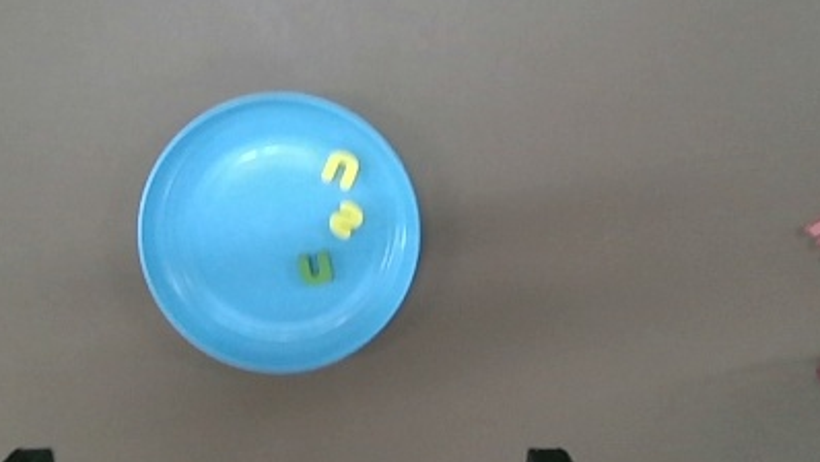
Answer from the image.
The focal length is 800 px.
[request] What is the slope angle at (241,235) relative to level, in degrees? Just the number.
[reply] 1
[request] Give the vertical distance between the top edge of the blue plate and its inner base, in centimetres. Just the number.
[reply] 1.8
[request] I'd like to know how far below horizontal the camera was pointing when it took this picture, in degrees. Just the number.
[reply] 79
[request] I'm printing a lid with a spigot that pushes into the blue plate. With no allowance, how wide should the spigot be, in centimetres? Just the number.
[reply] 18.6
